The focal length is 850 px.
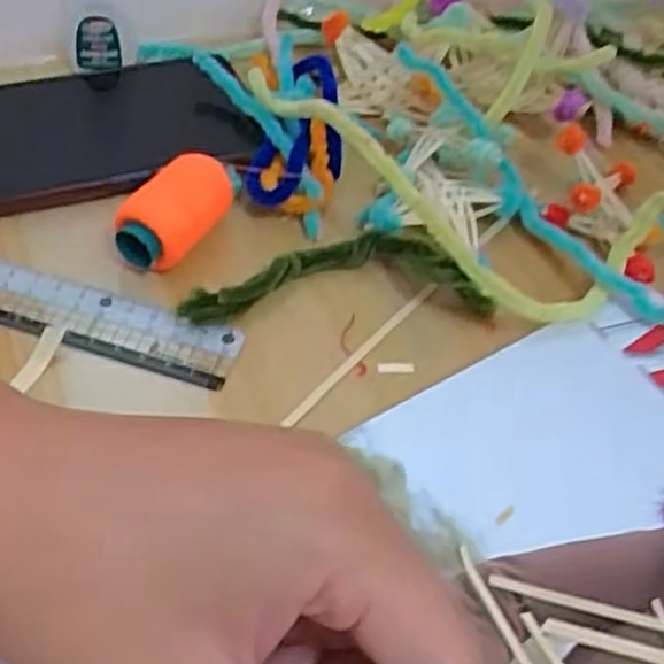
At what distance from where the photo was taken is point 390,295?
1.127ft

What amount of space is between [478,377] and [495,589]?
8.2cm

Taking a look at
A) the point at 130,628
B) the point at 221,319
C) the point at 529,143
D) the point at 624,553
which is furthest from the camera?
the point at 529,143

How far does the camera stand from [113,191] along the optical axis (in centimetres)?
35.8

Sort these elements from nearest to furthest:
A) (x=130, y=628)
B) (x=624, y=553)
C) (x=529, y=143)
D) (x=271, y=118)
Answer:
1. (x=130, y=628)
2. (x=624, y=553)
3. (x=271, y=118)
4. (x=529, y=143)

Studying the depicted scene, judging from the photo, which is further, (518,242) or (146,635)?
(518,242)

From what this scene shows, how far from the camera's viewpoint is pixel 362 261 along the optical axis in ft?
1.146

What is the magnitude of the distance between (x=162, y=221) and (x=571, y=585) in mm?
192

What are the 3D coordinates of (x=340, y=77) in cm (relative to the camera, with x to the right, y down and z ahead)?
(0.4, -12.2, 41.8)

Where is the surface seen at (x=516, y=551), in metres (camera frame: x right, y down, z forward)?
(0.058, 0.070, 0.273)

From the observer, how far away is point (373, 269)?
0.350 metres

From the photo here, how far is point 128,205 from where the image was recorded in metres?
0.326

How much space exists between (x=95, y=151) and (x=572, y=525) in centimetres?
28.4

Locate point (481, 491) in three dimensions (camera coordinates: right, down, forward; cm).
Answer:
(4.9, 5.2, 28.4)

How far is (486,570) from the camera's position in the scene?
0.870ft

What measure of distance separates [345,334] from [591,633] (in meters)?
0.134

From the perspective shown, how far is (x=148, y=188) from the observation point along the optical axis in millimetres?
330

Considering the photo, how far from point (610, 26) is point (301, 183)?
0.699 feet

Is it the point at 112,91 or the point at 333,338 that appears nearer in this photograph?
the point at 333,338

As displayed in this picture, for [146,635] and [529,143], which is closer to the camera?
[146,635]

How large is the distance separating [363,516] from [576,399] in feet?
0.586

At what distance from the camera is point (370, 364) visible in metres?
0.321

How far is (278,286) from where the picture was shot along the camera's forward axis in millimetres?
338
